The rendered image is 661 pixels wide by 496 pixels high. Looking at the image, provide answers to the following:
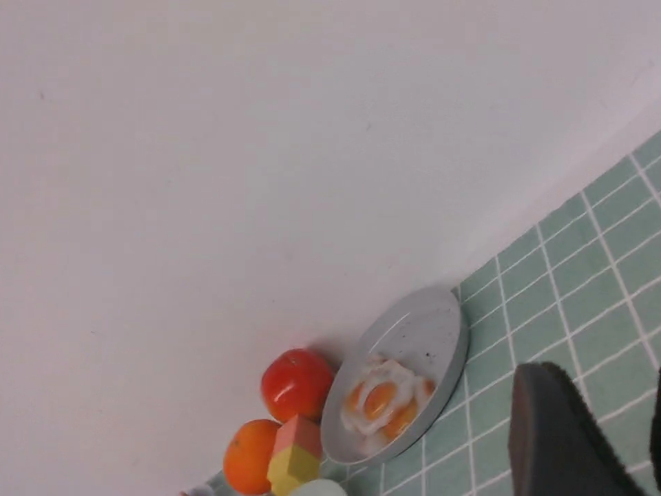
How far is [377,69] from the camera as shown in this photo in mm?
522

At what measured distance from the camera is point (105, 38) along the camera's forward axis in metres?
0.531

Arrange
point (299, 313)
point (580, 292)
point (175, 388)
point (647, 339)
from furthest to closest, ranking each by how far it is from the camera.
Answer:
point (175, 388)
point (299, 313)
point (580, 292)
point (647, 339)

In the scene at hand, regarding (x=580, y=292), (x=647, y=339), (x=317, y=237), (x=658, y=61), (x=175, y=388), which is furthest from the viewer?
(x=175, y=388)

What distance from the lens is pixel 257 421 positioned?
2.109ft

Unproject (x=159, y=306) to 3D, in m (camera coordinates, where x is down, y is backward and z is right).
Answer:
(0.062, -0.668, -0.180)

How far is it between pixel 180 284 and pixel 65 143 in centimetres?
17.3

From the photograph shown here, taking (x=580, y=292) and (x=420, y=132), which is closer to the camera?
(x=580, y=292)

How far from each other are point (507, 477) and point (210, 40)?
0.402 m

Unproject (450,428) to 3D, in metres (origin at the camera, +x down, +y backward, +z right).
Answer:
(0.140, -0.478, 0.093)

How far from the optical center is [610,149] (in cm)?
53.1

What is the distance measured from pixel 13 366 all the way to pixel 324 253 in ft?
1.273

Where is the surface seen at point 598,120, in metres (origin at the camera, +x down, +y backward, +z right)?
(-0.109, -0.531, 0.230)

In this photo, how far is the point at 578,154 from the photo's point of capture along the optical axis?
546mm

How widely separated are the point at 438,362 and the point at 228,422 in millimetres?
331

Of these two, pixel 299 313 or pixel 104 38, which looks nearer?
pixel 104 38

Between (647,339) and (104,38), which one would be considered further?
(104,38)

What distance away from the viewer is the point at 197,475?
811 mm

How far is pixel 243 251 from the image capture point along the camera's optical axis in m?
0.626

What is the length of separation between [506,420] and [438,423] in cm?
7.5

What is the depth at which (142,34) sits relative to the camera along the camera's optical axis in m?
0.526

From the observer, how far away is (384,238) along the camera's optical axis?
1.994 ft

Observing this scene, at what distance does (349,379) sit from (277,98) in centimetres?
28.9
